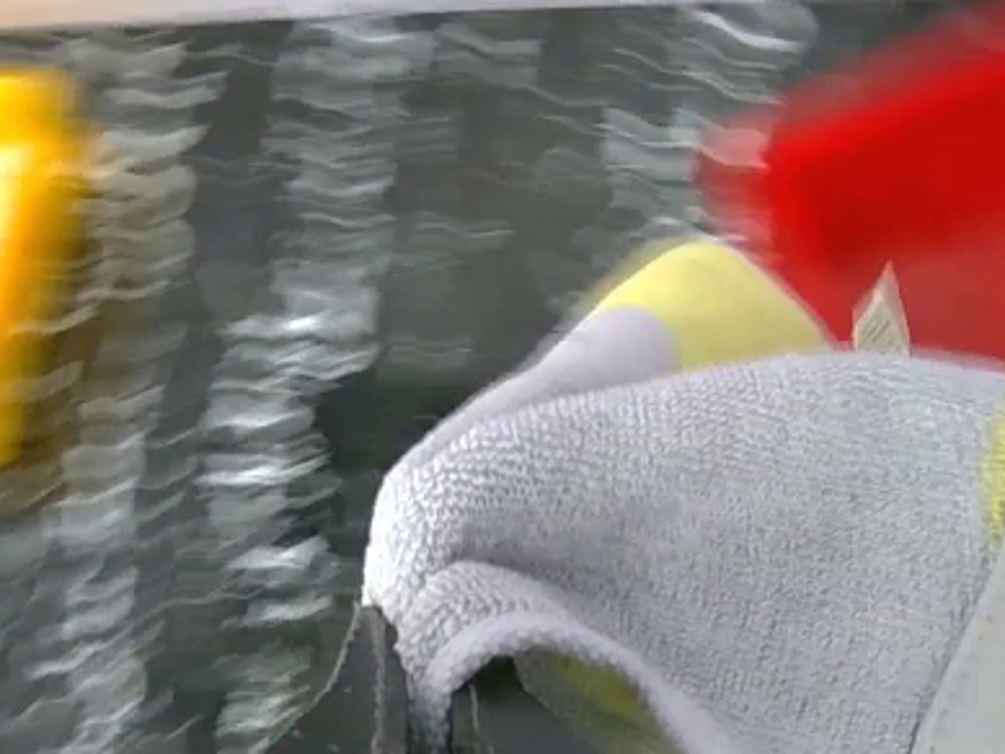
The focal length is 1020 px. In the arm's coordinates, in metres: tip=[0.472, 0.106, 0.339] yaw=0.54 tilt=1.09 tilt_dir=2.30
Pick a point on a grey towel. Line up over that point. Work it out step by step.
Grey towel: at (745, 538)
Where the gripper would land: (695, 668)
Error right in the picture ≈ 0.044 m
Error up in the picture ≈ 0.012 m
Picture right, in the arm's axes = (cos(yaw), sin(yaw)) = (cos(0.54), sin(0.54)) = (0.858, 0.514)
Picture up, in the arm's axes = (-sin(yaw), cos(yaw)) = (-0.514, 0.858)
Move = error right · picture right + error up · picture up = 0.044 · (0.858, 0.514) + 0.012 · (-0.514, 0.858) = (0.032, 0.033) m
Target = tip + move = (0.472, 0.106) + (0.032, 0.033) = (0.504, 0.139) m
Distance to move = √(0.032² + 0.033²) = 0.046 m
Lined up already (within 0.02 m)? 0.046 ≥ 0.02, so no
